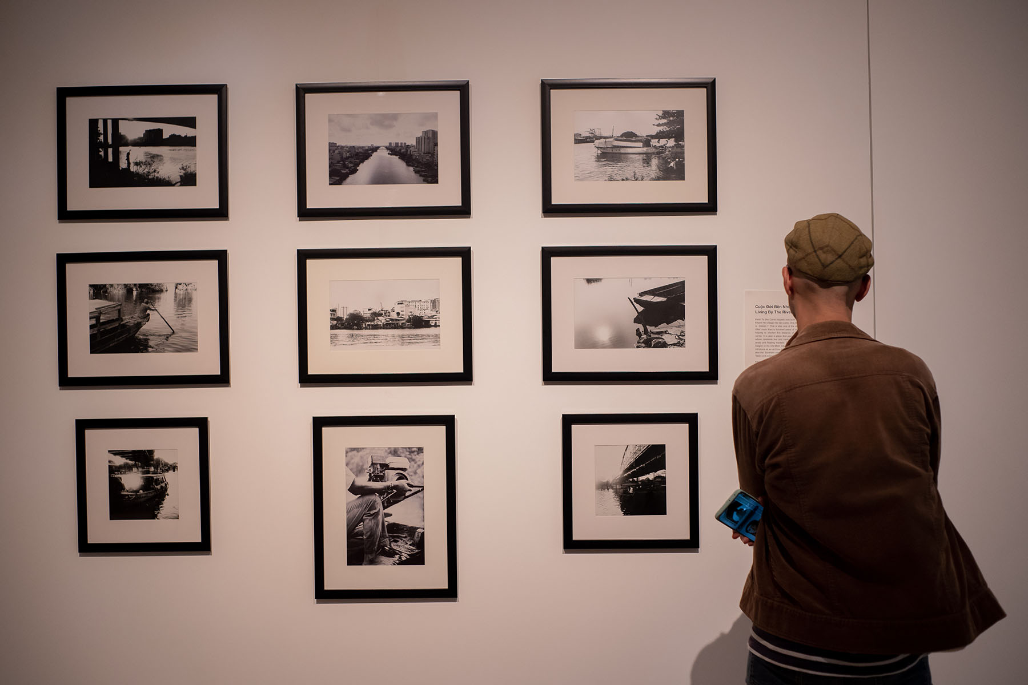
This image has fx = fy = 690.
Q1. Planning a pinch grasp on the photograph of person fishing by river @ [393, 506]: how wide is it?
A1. The physical width of the photograph of person fishing by river @ [393, 506] comes out to 0.7 feet.

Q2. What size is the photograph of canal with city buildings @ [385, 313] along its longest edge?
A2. Measured end to end, the photograph of canal with city buildings @ [385, 313] is approximately 1.0 feet.

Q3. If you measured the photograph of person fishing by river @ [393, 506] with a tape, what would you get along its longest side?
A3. The maximum extent of the photograph of person fishing by river @ [393, 506] is roughly 1.1 feet.

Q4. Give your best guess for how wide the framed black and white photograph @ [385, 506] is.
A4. Measured across, the framed black and white photograph @ [385, 506] comes to 1.3 feet.

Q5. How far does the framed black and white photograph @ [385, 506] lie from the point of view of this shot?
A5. The distance from the camera to the framed black and white photograph @ [385, 506] is 6.3 feet.

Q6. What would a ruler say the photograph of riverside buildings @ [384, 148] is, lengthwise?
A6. The span of the photograph of riverside buildings @ [384, 148] along its longest direction is 1.0 feet.

